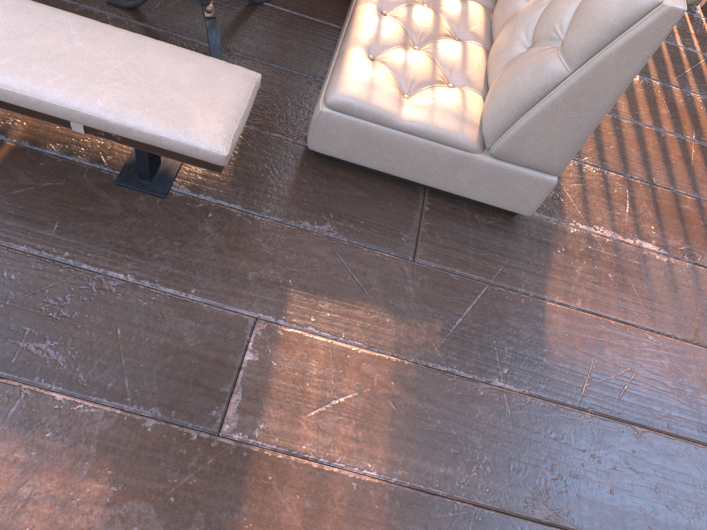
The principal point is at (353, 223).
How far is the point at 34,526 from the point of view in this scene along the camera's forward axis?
127cm

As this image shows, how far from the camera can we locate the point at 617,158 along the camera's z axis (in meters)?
2.34

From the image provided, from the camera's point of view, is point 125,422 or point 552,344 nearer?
point 125,422

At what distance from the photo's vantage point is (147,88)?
148cm

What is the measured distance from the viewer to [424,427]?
158cm

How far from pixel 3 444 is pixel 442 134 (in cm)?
135

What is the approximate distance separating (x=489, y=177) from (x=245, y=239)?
76 cm

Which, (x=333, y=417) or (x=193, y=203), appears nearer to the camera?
(x=333, y=417)

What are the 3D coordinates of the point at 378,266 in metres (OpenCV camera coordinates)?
(0.07, 0.13, 1.82)

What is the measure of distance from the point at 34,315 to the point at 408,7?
147 cm

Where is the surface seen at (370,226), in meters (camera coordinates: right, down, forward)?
(0.05, 0.01, 1.90)

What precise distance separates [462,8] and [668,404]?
1.42 metres

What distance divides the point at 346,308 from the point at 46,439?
0.79 meters

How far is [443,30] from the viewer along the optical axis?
2.03 meters

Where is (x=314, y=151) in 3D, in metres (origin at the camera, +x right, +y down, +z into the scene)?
(-0.13, -0.24, 2.00)

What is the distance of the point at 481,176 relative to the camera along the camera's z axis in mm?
1882

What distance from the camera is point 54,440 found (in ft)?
4.50

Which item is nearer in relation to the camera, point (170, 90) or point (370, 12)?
point (170, 90)

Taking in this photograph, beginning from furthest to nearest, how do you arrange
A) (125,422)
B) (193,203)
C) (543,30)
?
1. (193,203)
2. (543,30)
3. (125,422)

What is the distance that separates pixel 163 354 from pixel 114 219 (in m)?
0.43

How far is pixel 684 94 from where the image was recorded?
8.77 ft

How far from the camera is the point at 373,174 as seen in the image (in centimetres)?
202

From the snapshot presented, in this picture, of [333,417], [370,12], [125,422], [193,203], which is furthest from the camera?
[370,12]
